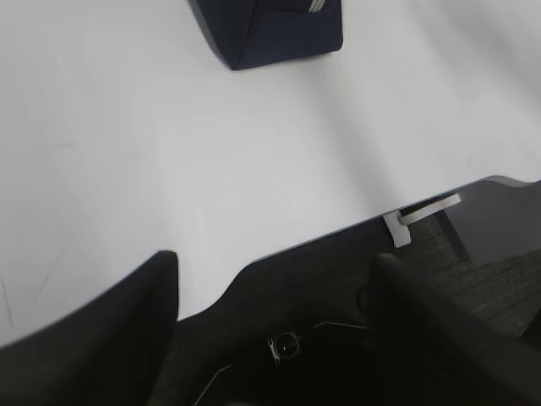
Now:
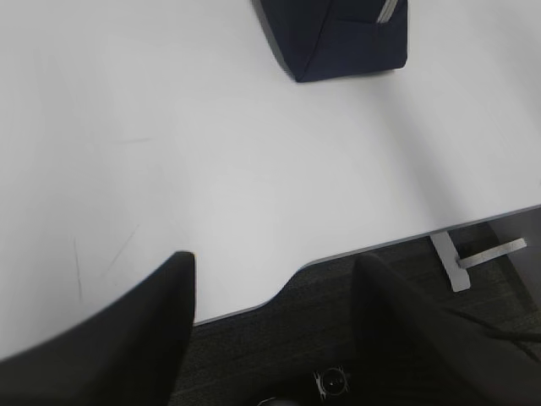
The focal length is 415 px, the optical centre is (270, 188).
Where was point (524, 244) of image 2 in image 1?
[459, 200]
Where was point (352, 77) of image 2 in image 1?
[288, 62]
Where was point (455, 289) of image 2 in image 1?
[396, 245]
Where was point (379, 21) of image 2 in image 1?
[311, 10]
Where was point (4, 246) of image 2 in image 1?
out of view
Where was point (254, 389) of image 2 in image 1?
[212, 357]
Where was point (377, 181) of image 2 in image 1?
[316, 172]
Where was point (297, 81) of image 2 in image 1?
[233, 69]
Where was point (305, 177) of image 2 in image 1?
[244, 173]
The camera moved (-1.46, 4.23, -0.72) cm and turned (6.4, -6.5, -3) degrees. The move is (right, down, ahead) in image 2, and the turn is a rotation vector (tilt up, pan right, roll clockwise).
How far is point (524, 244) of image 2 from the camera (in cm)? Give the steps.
Match in image 1: (459, 200)
Lens distortion: small
Without the rotation = (459, 200) rotated by (-6.4, 6.5, 3) degrees = (520, 261)
Shift in y = 261 - 244 = 17 px
Pixels from centre = 261 - 188 = 73 px
Depth = (focal length * move down - pixels from centre * move ahead) / shift = (415 * 4.23 - 73 * (-0.72)) / 17 = (1755.45 - (-52.56)) / 17 = 1808.01 / 17 = 106.4 cm
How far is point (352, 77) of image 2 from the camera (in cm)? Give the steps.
Match in image 1: (288, 62)
Lens distortion: small
Without the rotation = (288, 62) rotated by (-6.4, 6.5, 3) degrees = (340, 112)
Shift in y = 112 - 77 = 35 px
Pixels from centre = 112 - 188 = -76 px
Depth = (focal length * move down - pixels from centre * move ahead) / shift = (415 * 4.23 - (-76) * (-0.72)) / 35 = (1755.45 - 54.72) / 35 = 1700.73 / 35 = 48.6 cm
